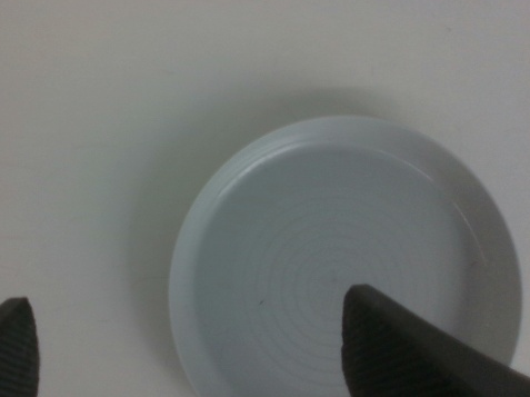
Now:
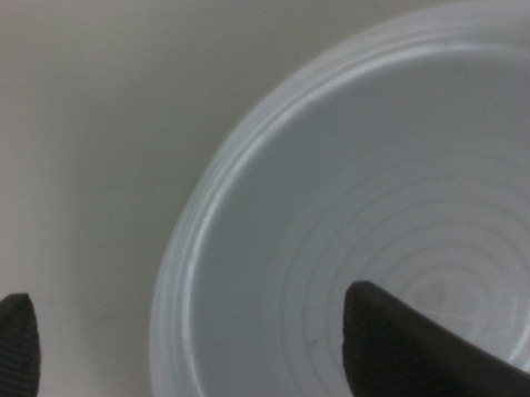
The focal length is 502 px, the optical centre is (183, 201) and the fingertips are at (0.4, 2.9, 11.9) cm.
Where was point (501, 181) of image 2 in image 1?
[366, 215]
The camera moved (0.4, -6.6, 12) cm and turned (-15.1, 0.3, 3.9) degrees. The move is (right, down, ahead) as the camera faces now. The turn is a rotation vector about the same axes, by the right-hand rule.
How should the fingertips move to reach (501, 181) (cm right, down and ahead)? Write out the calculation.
Same point in image 1: (366, 215)
Lens distortion: small
With the camera's turn undone = (366, 215) rotated by (15.1, -0.3, -3.9) degrees = (365, 68)
Disparity in x = 365 - 501 = -136 px
Pixels from centre = 365 - 183 = 182 px
Depth = (focal length * move right - pixels from centre * move ahead) / disparity = (502 * 0.4 - 182 * 12) / (-136) = (200.8 - 2184) / (-136) = -1983.2 / (-136) = 14.6 cm
Right of the camera = (x - centre x) * depth / focal length = (501 - 183) * 14.6 / 502 = 9.2 cm
Down from the camera = (y - centre y) * depth / focal length = (181 - 201) * 14.6 / 502 = -0.6 cm
Offset = (right, down, depth) - fingertips = (9.2, -0.6, 14.6) - (0.4, 2.9, 11.9) = (8.8, -3.5, 2.7) cm
Between the fingers? no
